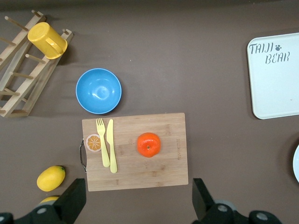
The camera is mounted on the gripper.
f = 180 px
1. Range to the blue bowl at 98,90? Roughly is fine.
The depth is 57 centimetres.
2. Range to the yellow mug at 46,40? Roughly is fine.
The depth is 47 centimetres.
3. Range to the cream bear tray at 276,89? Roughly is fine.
The depth is 60 centimetres.
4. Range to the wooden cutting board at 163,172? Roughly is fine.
The depth is 59 centimetres.
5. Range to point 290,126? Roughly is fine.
The depth is 60 centimetres.
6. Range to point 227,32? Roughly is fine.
The depth is 59 centimetres.
